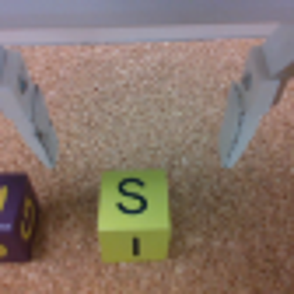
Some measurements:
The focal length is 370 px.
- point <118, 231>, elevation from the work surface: 0.03m
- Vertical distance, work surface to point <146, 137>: 0.00m
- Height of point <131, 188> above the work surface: 0.04m
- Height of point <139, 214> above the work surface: 0.04m
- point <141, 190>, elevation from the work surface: 0.04m
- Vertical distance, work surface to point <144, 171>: 0.04m
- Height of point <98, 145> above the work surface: 0.00m
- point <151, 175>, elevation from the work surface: 0.04m
